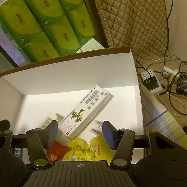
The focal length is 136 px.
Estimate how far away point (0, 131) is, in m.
0.184
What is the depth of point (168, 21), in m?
0.550
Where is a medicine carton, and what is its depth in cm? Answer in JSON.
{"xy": [86, 111], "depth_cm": 27.3}
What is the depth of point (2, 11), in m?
0.239
